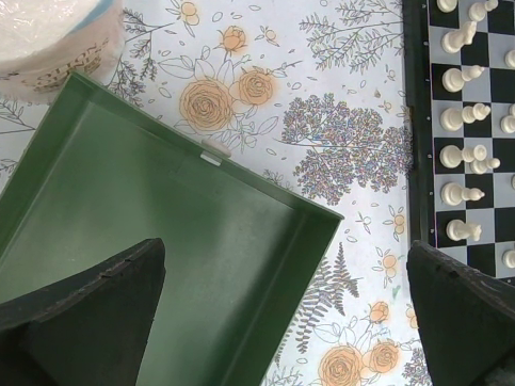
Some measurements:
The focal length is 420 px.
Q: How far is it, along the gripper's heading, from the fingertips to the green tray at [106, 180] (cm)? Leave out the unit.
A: 11.0
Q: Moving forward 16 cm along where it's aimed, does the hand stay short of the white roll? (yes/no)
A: No.
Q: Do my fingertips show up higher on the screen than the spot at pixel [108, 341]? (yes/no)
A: Yes.
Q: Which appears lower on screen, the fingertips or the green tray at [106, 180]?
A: The fingertips.
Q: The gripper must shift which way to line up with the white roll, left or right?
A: left
